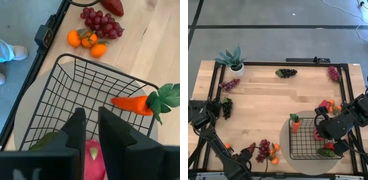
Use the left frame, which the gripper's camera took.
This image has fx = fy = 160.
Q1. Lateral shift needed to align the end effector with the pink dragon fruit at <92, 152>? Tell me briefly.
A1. 31 millimeters right, approximately.

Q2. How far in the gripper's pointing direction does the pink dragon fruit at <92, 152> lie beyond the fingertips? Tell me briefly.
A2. 167 millimeters ahead.

